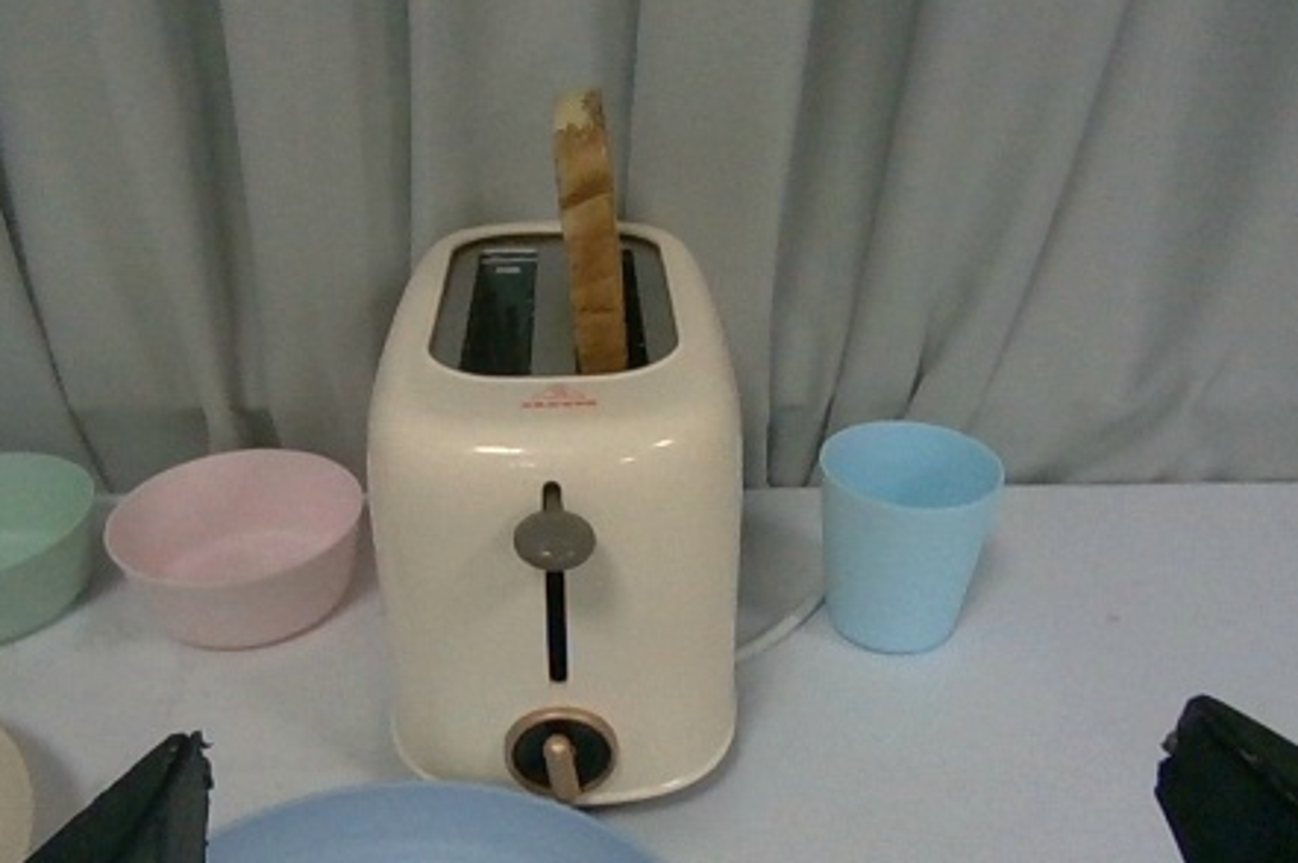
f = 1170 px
### width check, the light blue cup at (905,579) vs 100 mm: is it wider
(Y/N)
N

### Determine the length of the light blue cup at (905,579). Use mm. Tell me briefly.
Roughly 101 mm.

